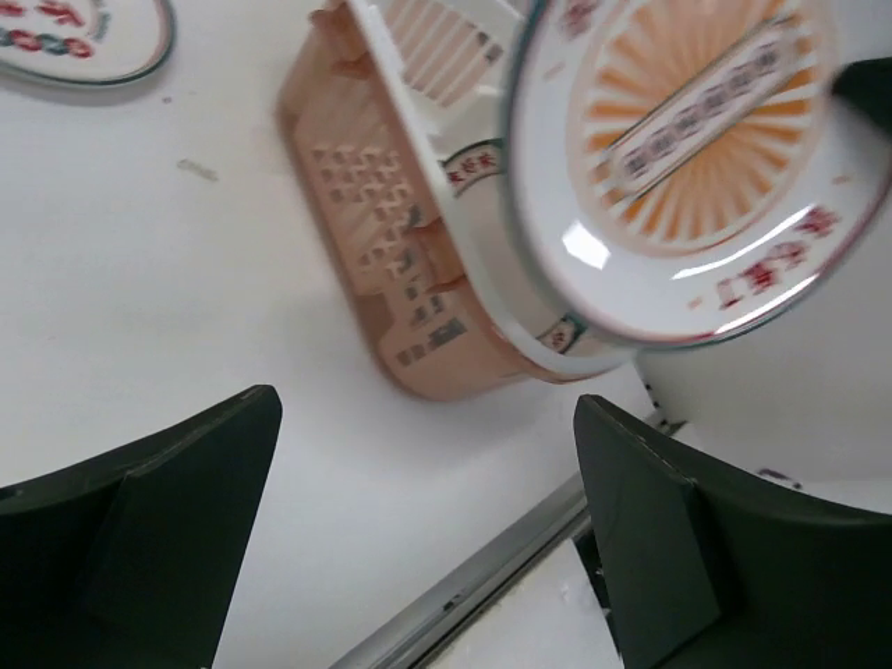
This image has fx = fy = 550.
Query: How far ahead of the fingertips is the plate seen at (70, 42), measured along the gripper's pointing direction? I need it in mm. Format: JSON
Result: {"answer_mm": 340}
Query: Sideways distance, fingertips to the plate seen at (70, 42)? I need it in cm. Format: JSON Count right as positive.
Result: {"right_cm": -27.5}
